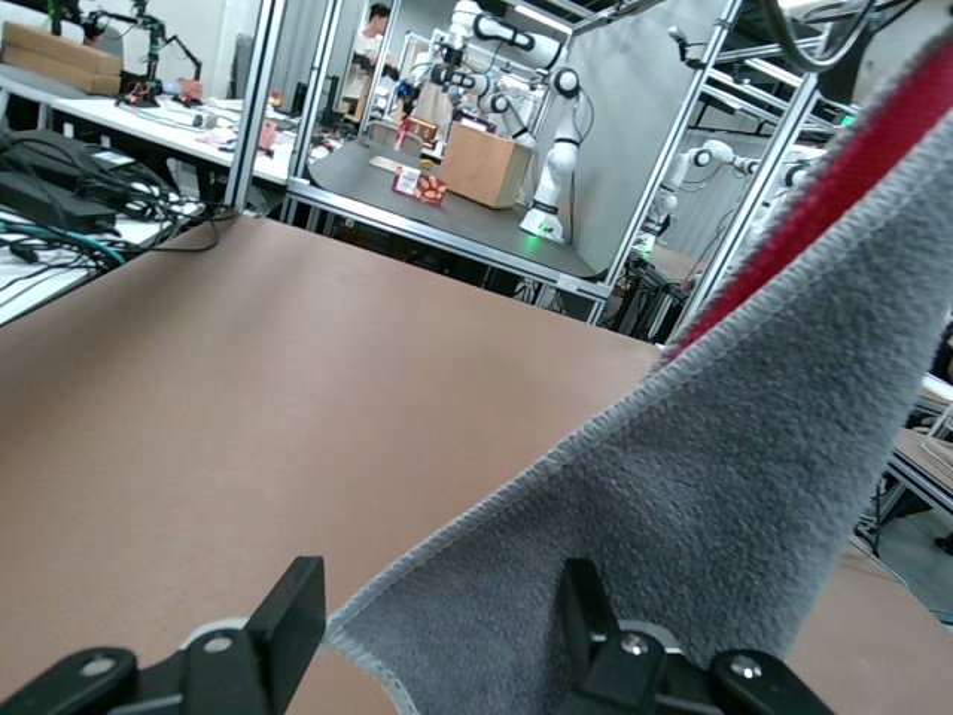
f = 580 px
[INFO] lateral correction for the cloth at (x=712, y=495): right
